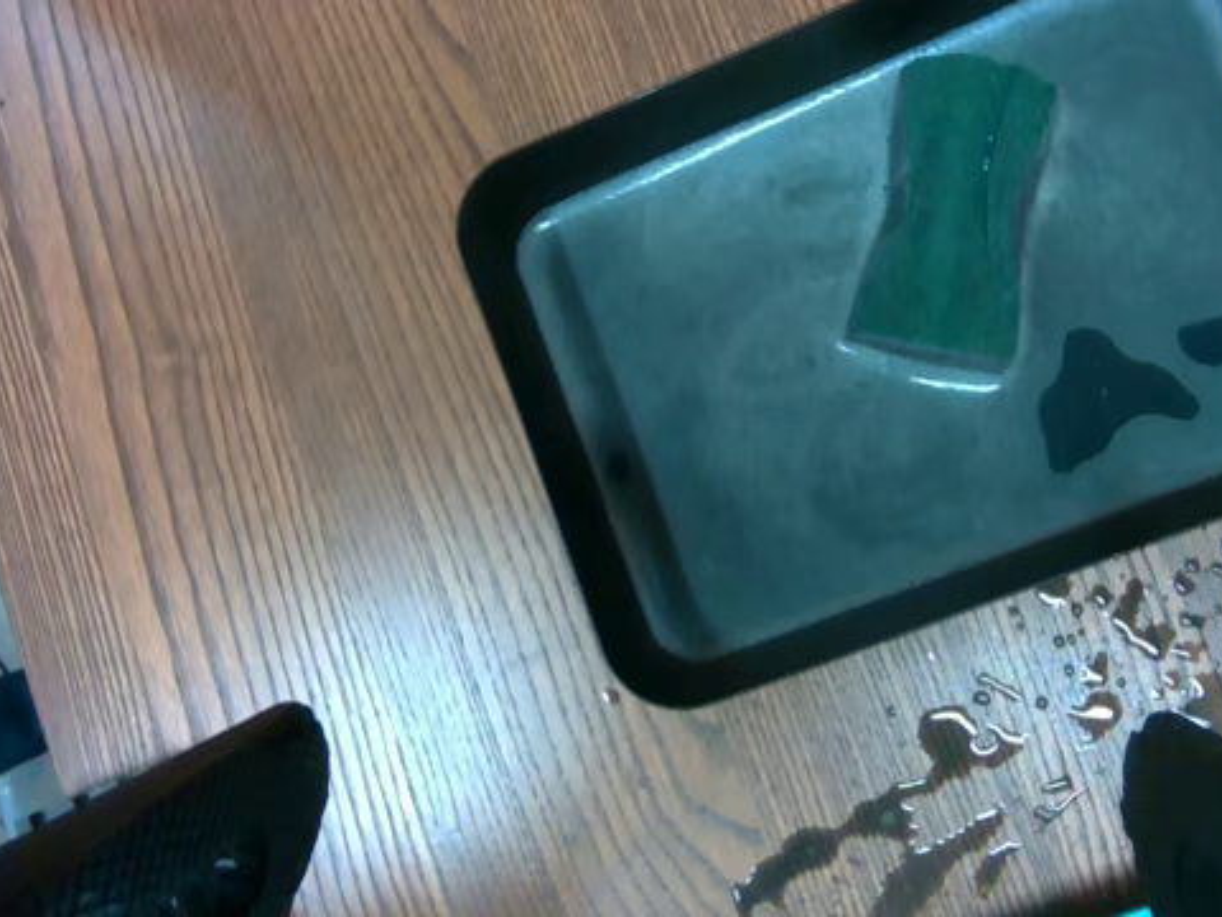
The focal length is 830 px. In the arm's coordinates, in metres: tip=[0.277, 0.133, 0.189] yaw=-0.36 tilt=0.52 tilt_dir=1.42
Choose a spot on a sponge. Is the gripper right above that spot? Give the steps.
Sponge: pixel (935, 314)
Going straight down, the gripper lands at: (784, 589)
Gap right in the image: about 0.048 m
Gap up in the image: about 0.089 m
Image right, in the arm's axes = (cos(yaw), sin(yaw)) = (cos(-0.36), sin(-0.36)) = (0.936, -0.352)
Image up, in the arm's axes = (-sin(yaw), cos(yaw)) = (0.352, 0.936)
Move = gap right * image right + gap up * image up = 0.048 * (0.936, -0.352) + 0.089 * (0.352, 0.936) = (0.076, 0.066) m
New position = tip + move = (0.277, 0.133) + (0.076, 0.066) = (0.353, 0.199) m
Length of the move = sqrt(0.076^2 + 0.066^2) = 0.101 m
Lined up (within 0.02 m)? 0.101 >= 0.02, so no
